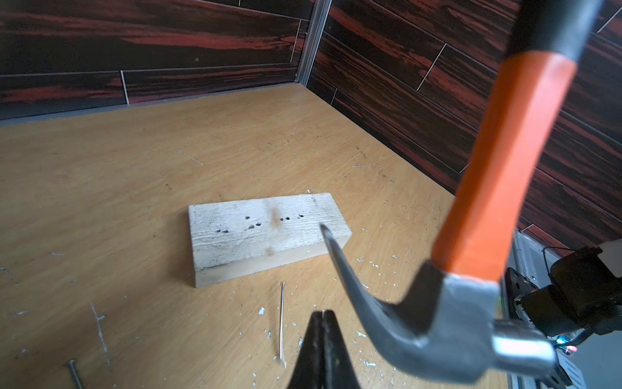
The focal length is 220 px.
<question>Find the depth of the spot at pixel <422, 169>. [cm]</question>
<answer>66.6</answer>
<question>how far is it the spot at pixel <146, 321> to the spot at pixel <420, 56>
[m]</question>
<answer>0.715</answer>
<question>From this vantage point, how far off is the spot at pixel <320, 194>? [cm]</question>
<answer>34.2</answer>
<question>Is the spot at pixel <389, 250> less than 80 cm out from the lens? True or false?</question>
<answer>True</answer>
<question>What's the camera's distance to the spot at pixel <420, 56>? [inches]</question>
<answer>22.2</answer>
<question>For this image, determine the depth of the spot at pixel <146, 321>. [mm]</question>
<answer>202</answer>
